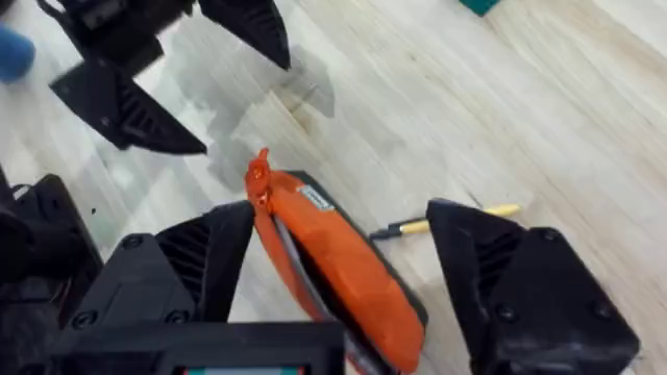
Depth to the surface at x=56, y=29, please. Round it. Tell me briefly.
56 centimetres or so.

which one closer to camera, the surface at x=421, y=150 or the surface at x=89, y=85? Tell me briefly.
Pretty sure it's the surface at x=89, y=85.

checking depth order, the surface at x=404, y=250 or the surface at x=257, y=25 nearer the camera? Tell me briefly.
The closer one is the surface at x=257, y=25.

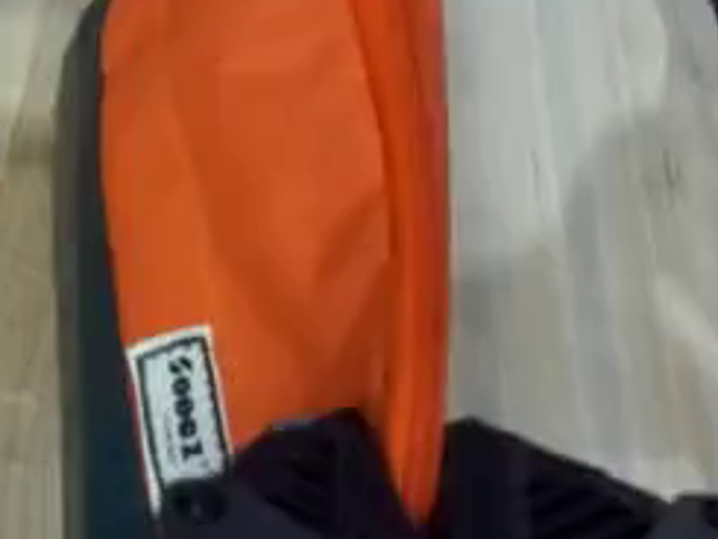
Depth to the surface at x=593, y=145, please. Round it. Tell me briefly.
43 centimetres or so.

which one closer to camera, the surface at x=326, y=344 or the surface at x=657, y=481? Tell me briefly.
Pretty sure it's the surface at x=326, y=344.

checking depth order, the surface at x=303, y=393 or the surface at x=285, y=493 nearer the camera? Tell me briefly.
The closer one is the surface at x=285, y=493.

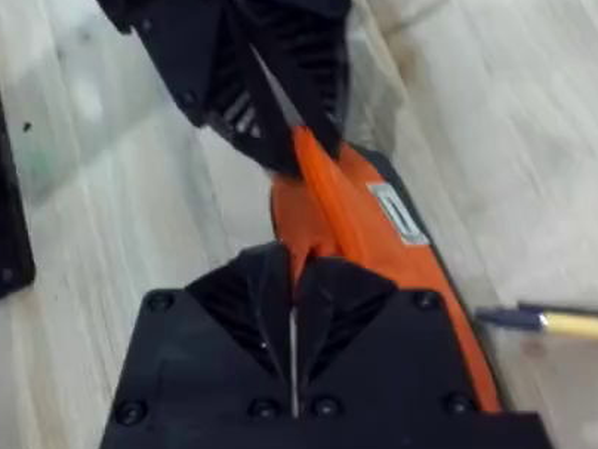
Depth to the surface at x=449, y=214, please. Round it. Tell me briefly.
31 centimetres or so.

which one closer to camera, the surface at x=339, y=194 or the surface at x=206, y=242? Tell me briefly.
Pretty sure it's the surface at x=339, y=194.

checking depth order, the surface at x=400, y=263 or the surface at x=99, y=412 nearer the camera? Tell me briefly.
The closer one is the surface at x=400, y=263.

